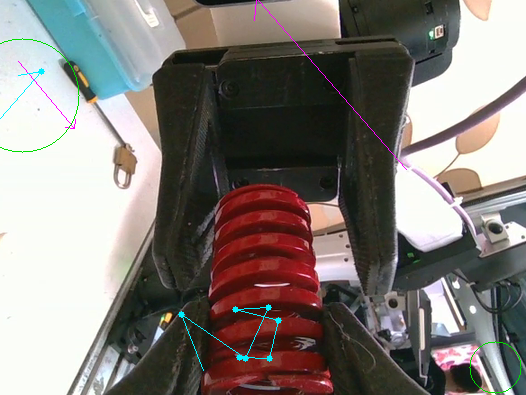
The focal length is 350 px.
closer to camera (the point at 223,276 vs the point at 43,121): the point at 223,276
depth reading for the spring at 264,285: 8.7 centimetres
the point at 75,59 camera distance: 50.8 centimetres
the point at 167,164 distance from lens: 10.9 centimetres
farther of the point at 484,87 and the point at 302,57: the point at 484,87
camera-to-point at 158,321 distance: 52.2 centimetres
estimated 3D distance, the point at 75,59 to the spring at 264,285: 54.6 centimetres
